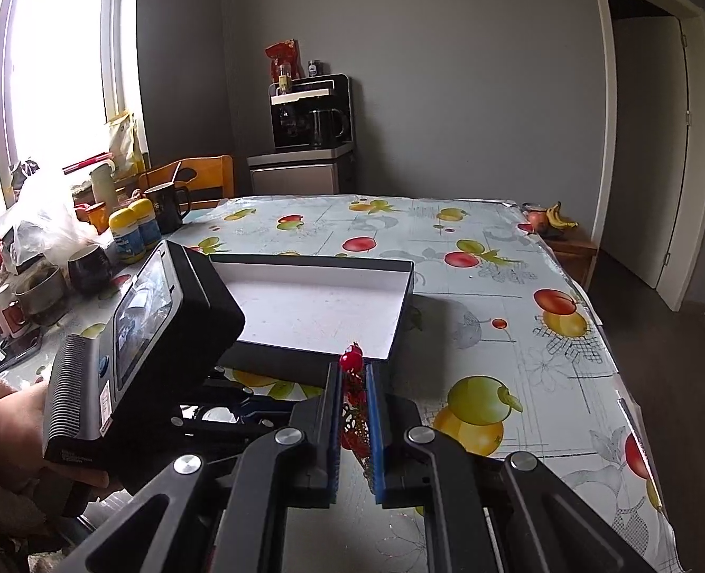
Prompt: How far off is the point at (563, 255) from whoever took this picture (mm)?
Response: approx. 1111 mm

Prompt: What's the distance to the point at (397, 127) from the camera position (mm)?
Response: approx. 1391 mm

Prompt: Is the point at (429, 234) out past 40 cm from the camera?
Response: yes

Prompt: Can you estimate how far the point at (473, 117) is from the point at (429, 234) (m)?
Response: approx. 1.082 m

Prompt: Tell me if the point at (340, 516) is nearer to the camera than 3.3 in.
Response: no

